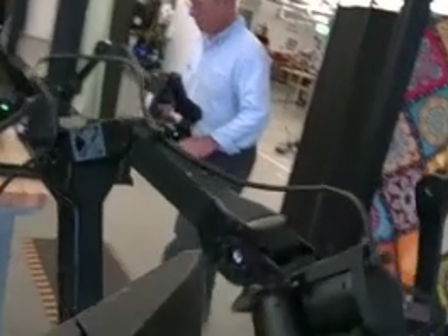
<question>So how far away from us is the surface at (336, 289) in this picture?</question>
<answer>50 cm</answer>
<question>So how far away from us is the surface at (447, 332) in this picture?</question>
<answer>252 cm</answer>
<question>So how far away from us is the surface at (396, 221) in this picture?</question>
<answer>317 cm</answer>
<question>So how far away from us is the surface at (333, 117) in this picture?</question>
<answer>343 cm</answer>
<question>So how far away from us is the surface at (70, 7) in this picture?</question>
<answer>163 cm</answer>
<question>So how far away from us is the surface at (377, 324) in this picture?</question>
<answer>48 cm</answer>
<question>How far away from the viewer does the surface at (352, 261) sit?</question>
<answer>50 cm</answer>
